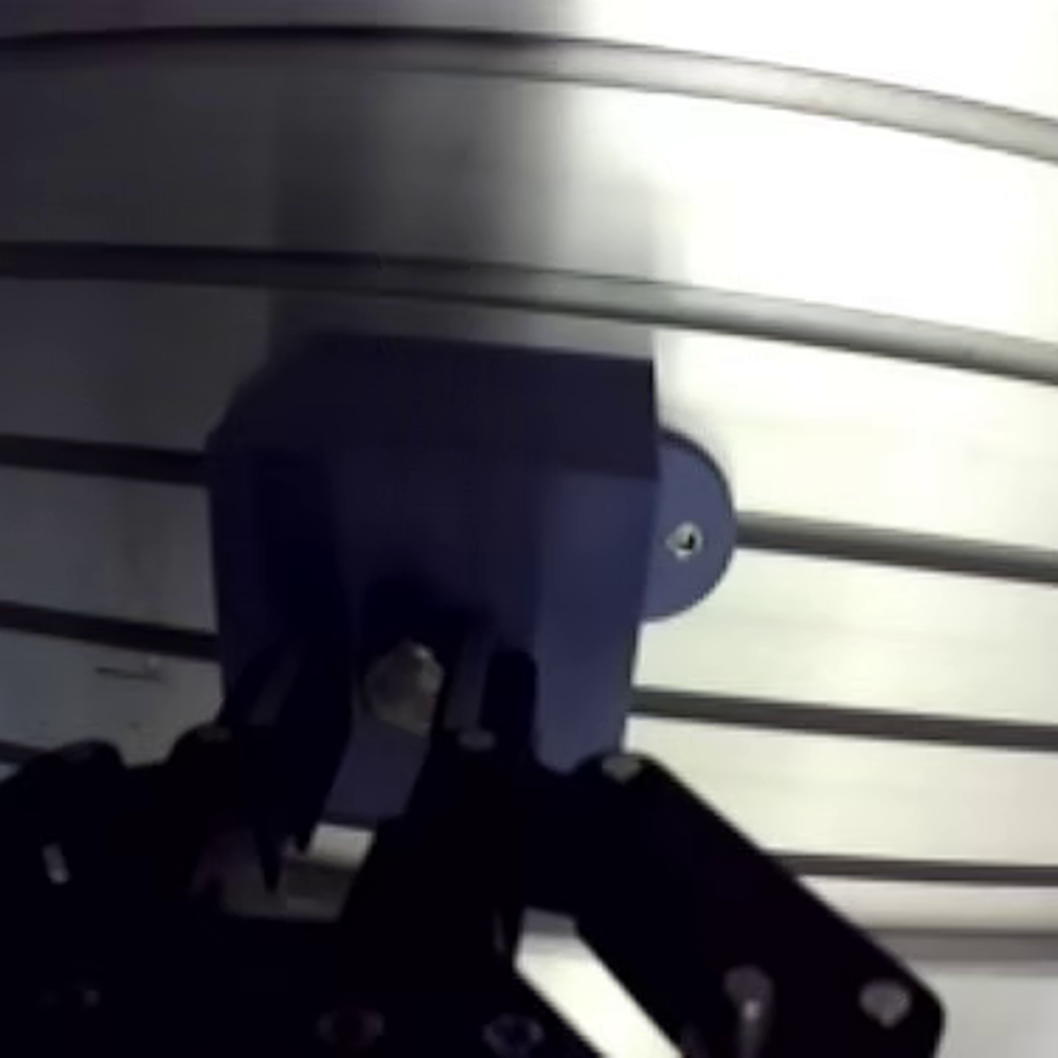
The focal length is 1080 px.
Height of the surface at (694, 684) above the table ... 0cm
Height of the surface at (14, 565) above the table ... 0cm
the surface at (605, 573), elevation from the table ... 7cm
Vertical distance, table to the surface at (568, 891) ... 13cm
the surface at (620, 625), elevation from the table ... 7cm
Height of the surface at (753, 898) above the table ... 15cm
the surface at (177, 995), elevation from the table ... 17cm
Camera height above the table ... 22cm
